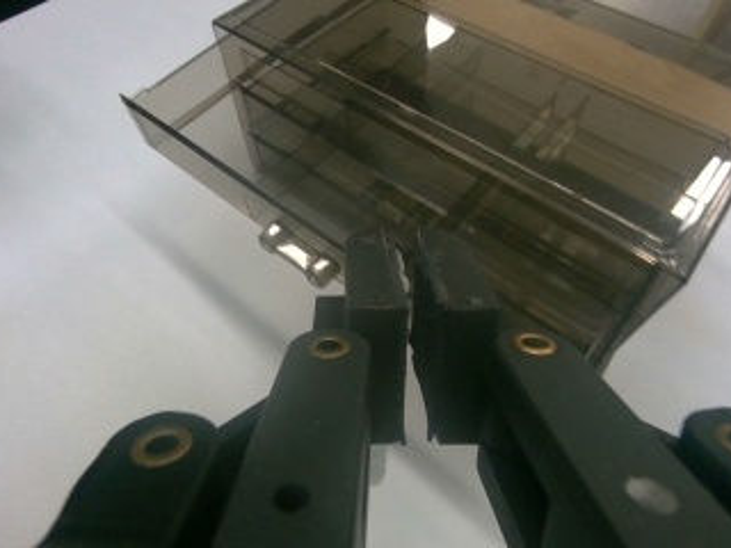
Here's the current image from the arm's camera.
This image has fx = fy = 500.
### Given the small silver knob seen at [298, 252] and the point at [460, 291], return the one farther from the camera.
small silver knob seen at [298, 252]

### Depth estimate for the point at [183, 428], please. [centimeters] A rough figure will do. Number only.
6

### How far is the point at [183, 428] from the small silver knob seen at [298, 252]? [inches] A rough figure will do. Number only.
5

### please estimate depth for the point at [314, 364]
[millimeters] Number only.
71

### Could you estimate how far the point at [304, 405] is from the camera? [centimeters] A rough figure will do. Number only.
6

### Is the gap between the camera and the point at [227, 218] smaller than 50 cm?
Yes.

